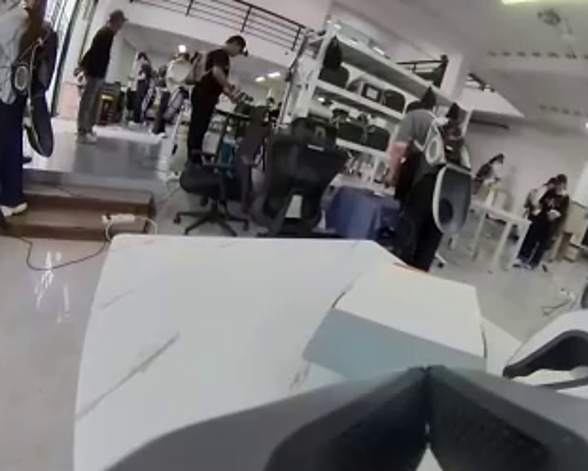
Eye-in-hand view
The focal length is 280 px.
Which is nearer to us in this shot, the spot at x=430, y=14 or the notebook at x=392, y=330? notebook at x=392, y=330
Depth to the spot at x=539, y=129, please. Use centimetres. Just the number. 353.9
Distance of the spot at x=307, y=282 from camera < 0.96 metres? Yes
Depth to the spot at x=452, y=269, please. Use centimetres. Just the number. 285.1
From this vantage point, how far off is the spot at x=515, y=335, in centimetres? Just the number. 166.5
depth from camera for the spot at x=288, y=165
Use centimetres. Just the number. 178.0
